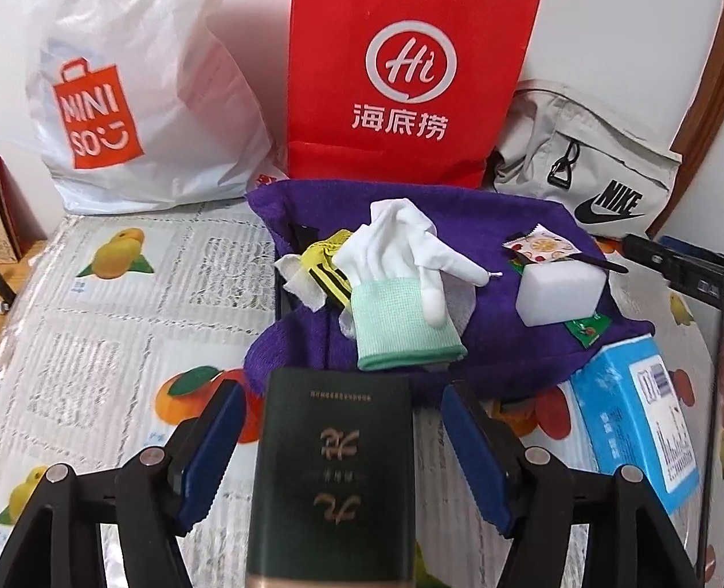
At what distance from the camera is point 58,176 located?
257 millimetres

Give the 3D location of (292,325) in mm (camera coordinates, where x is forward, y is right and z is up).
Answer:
(230, -46, -21)

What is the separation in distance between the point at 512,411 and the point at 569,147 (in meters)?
0.313

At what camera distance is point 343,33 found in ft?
0.813

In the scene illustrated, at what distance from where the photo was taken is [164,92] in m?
0.198

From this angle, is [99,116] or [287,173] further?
[287,173]

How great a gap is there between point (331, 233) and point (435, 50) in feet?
0.665

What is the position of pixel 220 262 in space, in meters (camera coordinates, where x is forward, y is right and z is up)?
(0.290, -0.123, 0.028)

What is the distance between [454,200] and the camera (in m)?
0.357

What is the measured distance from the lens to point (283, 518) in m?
0.132

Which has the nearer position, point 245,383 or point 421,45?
point 245,383

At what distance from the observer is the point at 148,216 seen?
30.8 centimetres

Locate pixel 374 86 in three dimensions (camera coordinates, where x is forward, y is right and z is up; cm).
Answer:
(29.0, 1.4, 19.5)

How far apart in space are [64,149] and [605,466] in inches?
21.69

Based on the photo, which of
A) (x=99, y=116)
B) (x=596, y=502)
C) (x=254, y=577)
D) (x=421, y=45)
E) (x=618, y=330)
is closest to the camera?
(x=596, y=502)

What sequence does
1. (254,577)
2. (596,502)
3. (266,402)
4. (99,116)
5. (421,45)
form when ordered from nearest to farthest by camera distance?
(596,502)
(254,577)
(266,402)
(99,116)
(421,45)

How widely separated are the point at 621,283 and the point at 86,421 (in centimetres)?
58.7

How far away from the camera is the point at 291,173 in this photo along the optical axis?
1.220ft

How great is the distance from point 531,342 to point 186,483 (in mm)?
292

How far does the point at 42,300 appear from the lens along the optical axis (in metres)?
0.227

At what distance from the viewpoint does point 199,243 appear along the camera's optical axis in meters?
0.298

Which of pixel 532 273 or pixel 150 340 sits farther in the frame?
pixel 532 273

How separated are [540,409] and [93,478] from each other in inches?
11.47
